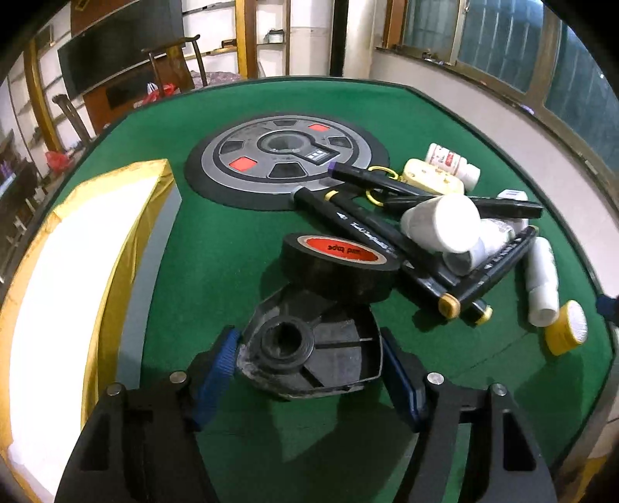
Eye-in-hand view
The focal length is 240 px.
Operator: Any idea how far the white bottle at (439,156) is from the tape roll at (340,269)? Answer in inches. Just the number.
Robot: 8.2
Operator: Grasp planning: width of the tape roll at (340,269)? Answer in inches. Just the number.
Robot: 2.1
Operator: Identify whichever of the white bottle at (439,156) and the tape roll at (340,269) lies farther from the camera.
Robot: white bottle
